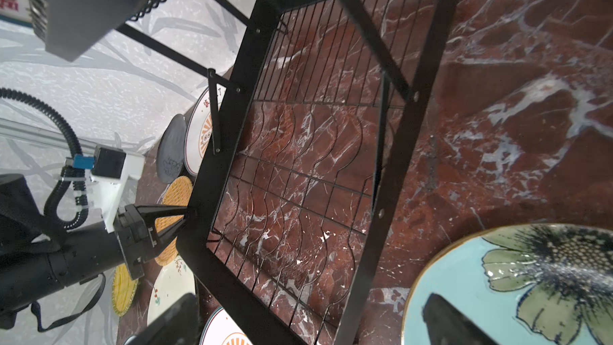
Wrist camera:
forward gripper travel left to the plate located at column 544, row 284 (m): 0.04
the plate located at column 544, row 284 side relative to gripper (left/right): right
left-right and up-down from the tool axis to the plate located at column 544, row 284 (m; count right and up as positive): (0.16, -0.05)
